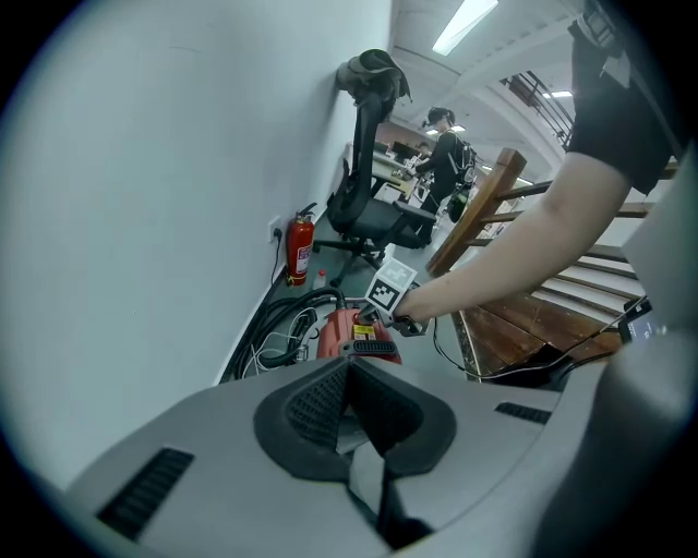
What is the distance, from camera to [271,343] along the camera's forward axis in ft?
2.36

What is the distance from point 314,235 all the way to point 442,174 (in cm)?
141.2

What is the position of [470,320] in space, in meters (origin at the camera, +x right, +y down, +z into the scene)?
(0.971, 0.353, 1.129)

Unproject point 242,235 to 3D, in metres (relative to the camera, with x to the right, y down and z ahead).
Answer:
(-0.342, -0.132, 0.466)

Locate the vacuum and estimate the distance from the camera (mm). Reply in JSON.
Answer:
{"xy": [347, 330], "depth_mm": 445}

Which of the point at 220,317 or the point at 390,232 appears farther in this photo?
the point at 390,232

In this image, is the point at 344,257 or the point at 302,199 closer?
the point at 302,199

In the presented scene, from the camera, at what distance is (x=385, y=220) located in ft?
3.15

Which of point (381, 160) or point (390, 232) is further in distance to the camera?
point (381, 160)

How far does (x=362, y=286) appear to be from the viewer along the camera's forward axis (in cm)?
124.7

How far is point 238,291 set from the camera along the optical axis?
1.753 feet

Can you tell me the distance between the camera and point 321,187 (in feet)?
3.87

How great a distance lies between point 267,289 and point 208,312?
0.44 metres

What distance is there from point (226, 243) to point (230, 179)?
0.575 feet

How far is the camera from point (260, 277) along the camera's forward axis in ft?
2.26

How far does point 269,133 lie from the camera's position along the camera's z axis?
0.37 metres

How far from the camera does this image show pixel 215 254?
36.4 cm

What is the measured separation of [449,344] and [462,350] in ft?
0.38
